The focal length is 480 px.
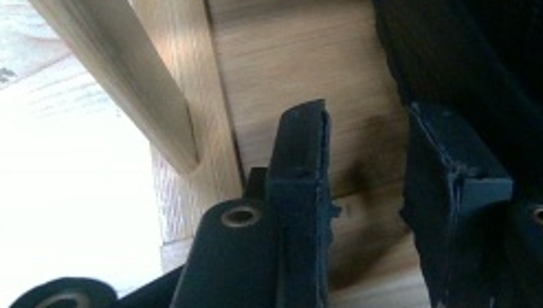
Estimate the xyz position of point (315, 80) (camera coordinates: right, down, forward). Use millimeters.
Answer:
(12, -20, 128)

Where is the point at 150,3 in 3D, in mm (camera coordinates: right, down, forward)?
(-35, -44, 140)

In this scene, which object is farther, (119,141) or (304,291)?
(119,141)

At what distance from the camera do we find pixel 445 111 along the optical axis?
0.08 metres

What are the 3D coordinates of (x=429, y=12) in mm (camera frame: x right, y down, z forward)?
(32, -28, 91)

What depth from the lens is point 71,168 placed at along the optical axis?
0.13 metres

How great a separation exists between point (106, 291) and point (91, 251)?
0.06 m

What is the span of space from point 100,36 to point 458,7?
0.06 meters

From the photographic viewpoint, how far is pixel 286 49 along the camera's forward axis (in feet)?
0.44

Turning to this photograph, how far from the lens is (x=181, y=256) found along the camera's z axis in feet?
0.35

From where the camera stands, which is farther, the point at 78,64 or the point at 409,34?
the point at 78,64

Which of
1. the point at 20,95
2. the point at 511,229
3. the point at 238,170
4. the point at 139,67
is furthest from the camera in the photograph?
the point at 20,95

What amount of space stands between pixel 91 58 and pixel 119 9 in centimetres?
1.3

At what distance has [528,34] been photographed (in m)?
0.07

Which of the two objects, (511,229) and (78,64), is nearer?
(511,229)

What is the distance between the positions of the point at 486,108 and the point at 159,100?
0.06m

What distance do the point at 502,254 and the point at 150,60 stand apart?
2.84 inches

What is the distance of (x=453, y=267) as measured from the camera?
0.240 feet

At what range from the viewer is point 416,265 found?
11.1 cm

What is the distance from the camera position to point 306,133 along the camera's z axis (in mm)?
85

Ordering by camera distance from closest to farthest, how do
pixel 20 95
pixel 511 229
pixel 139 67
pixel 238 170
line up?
pixel 511 229 → pixel 139 67 → pixel 238 170 → pixel 20 95

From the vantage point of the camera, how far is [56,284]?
0.217 feet

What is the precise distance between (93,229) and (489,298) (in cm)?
9.4
